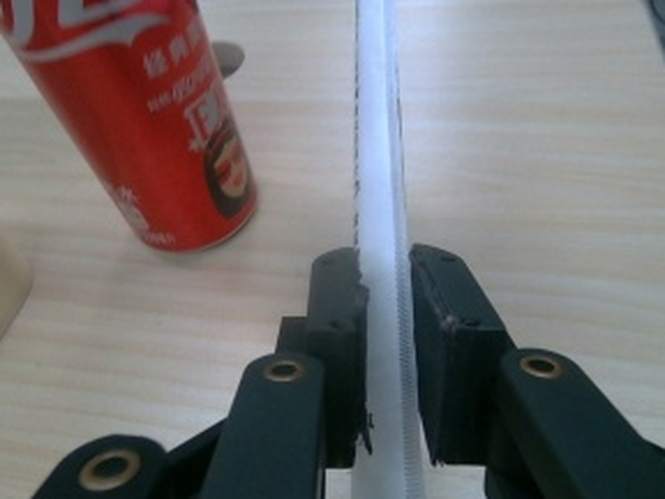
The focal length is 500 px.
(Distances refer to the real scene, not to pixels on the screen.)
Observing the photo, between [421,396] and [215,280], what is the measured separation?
13.0 centimetres

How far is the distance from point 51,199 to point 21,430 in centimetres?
11.5

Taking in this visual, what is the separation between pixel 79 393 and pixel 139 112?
100 millimetres

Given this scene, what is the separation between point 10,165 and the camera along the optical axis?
0.263 meters

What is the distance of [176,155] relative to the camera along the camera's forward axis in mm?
168

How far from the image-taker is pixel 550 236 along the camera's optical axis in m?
0.193

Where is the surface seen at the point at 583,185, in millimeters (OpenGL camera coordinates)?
(104, 26, -206)

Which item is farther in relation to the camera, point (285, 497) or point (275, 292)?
point (275, 292)

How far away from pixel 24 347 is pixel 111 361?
0.125 feet

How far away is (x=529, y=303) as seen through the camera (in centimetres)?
17.7

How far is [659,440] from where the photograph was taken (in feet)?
0.474

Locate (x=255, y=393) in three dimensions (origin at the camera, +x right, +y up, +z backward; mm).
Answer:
(-10, -18, -64)

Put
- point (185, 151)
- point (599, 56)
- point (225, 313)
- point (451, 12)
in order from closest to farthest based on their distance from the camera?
point (185, 151) < point (225, 313) < point (599, 56) < point (451, 12)

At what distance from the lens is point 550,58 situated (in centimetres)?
26.2

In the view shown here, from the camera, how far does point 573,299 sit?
0.175 m

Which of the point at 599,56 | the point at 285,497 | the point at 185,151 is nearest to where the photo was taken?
the point at 285,497

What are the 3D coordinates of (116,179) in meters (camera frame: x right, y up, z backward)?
(-0.074, 0.024, -0.172)

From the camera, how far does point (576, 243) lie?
0.622ft

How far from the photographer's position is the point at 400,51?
282 mm

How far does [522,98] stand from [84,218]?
0.216 meters

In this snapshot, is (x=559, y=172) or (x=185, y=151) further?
(x=559, y=172)

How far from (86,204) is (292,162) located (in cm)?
9.8
